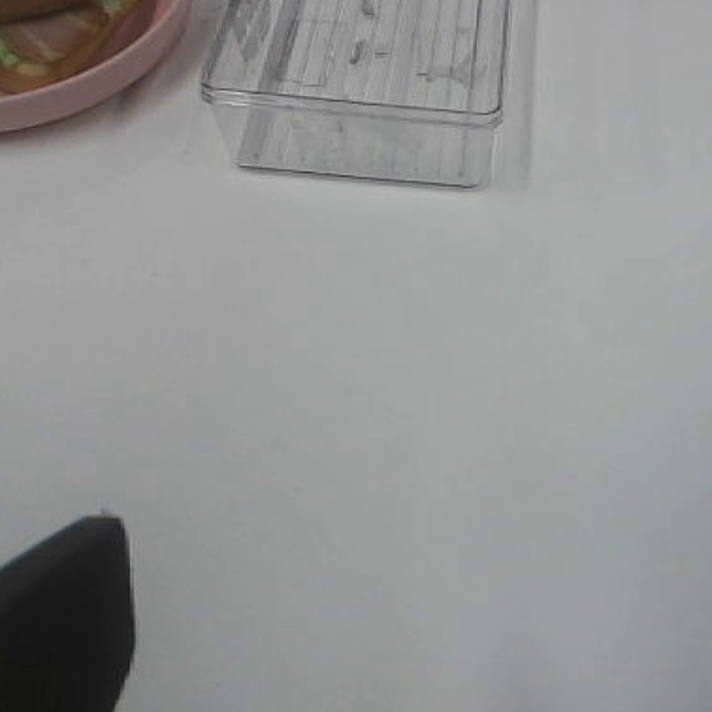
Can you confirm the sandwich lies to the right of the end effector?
No.
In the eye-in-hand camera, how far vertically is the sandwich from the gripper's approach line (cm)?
Approximately 5.9 cm up.
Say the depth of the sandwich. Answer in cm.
Approximately 44.6 cm.
